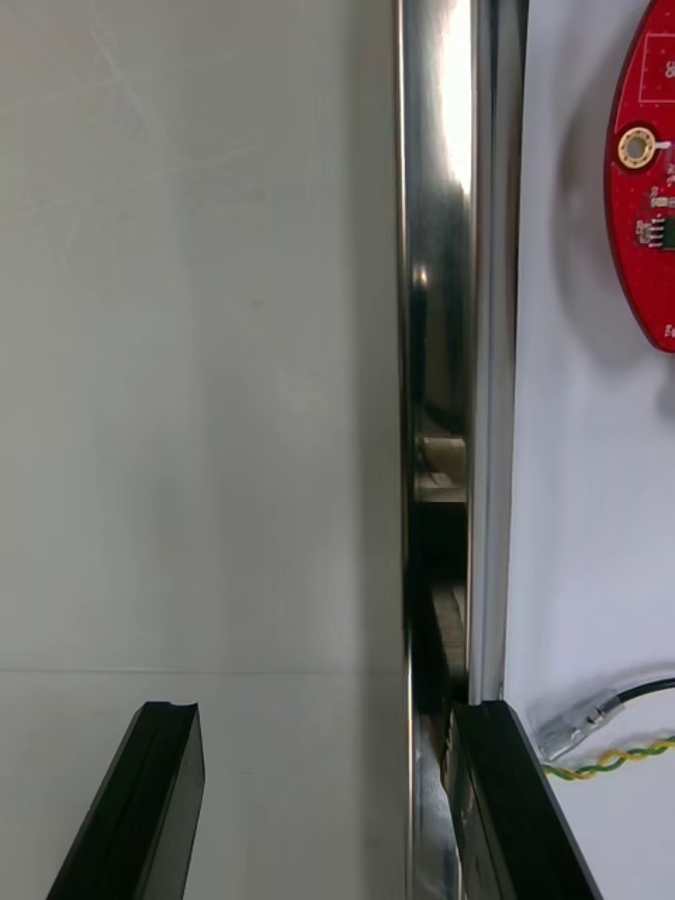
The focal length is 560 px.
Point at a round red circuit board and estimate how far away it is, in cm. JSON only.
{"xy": [640, 138], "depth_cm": 8.8}
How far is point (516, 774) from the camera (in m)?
0.084
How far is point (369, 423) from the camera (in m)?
0.118
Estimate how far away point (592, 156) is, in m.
0.100
